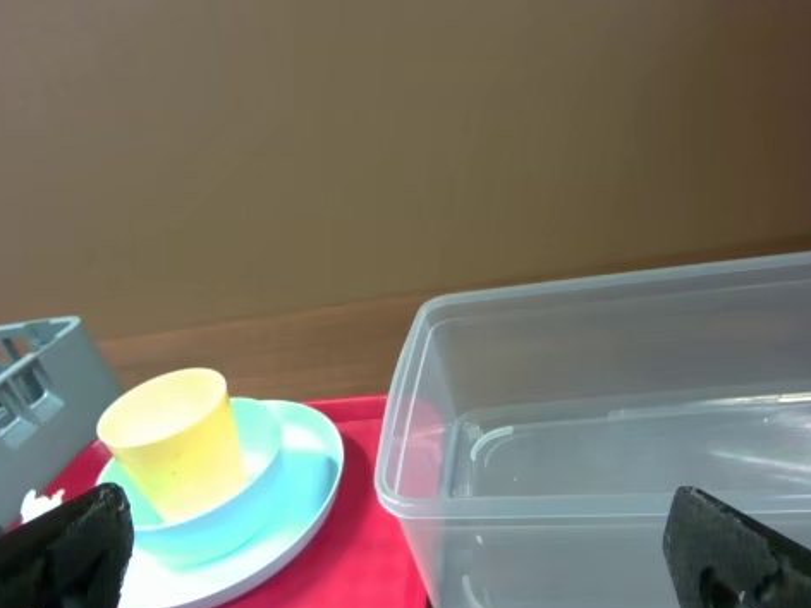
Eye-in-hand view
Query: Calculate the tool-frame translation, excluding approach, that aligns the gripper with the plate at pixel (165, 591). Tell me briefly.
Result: Move the gripper 130 millimetres left and 199 millimetres down.
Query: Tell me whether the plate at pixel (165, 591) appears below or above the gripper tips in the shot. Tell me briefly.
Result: The plate at pixel (165, 591) appears below the gripper tips in the shot.
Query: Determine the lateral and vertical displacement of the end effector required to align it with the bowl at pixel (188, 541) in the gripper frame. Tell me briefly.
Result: Translate 115 millimetres left and 170 millimetres down.
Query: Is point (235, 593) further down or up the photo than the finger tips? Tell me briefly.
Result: Point (235, 593) is further down in the photo.
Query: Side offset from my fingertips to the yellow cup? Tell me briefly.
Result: 124 millimetres left, more or less.
